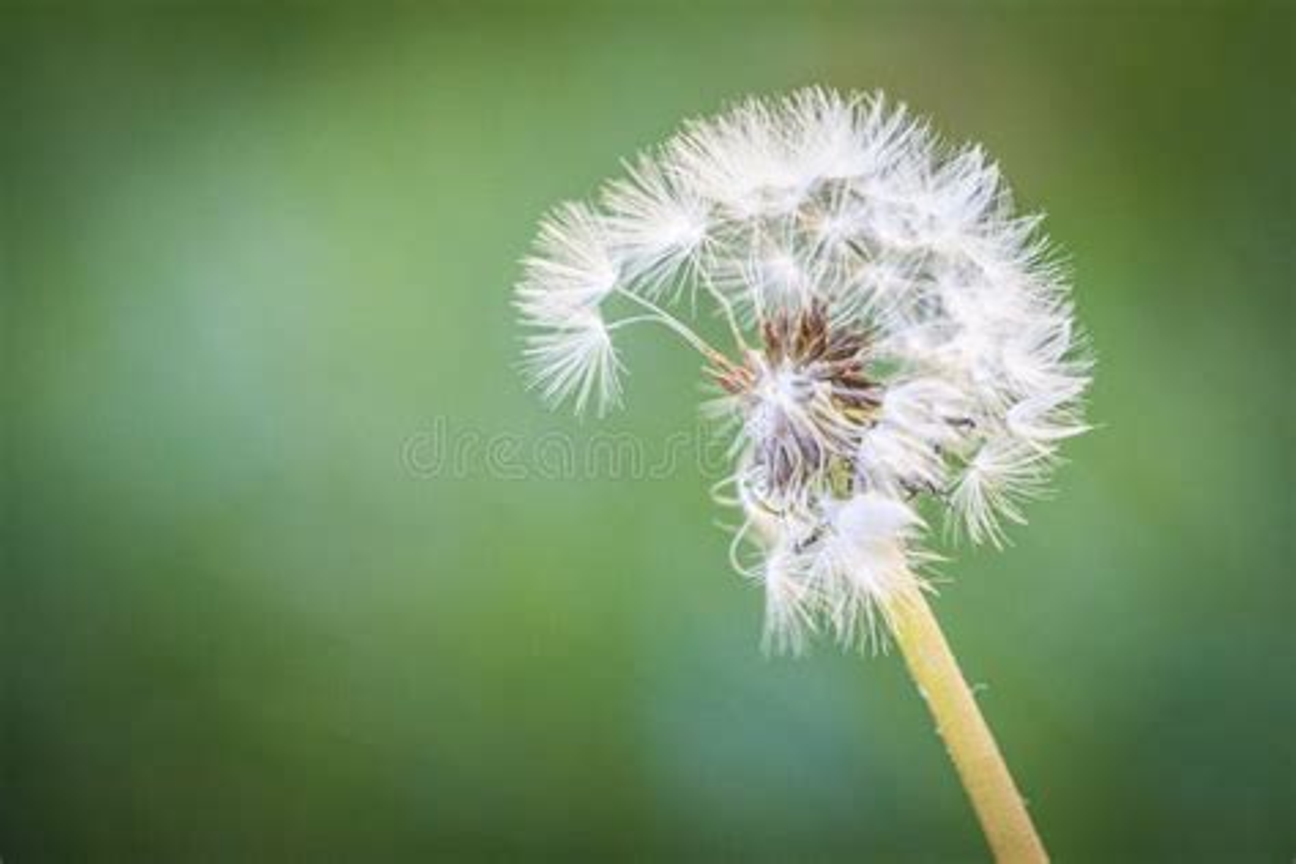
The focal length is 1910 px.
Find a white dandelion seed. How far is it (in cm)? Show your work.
Pixel: (829, 334)
Opposite edges: (632, 165), (1021, 509)
Apparent size = sqrt((1021 - 632)^2 + (509 - 165)^2) = 519 px
True size: about 3.8 cm
Depth = focal length * true size / apparent size = 1910 * 3.8 / 519 = 14.0 cm
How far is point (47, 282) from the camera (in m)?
0.184
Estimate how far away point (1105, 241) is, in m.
0.183
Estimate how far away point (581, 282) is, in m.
0.148
